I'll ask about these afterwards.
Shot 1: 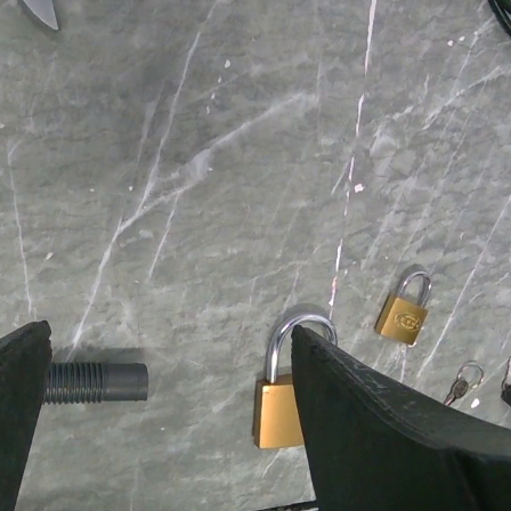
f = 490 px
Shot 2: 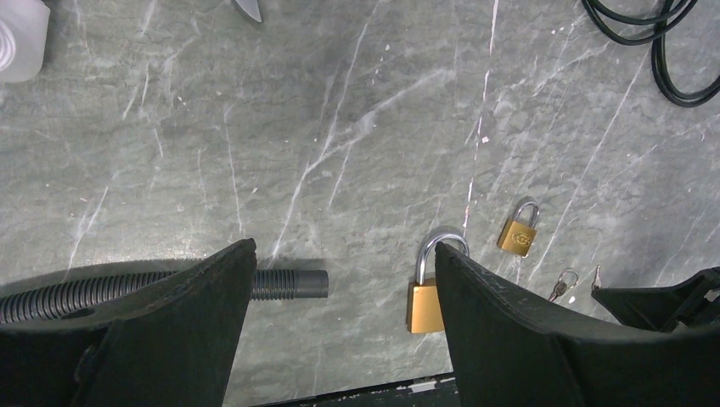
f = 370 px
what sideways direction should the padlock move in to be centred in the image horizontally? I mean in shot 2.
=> Left.
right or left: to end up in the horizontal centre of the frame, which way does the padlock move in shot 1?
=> Left.
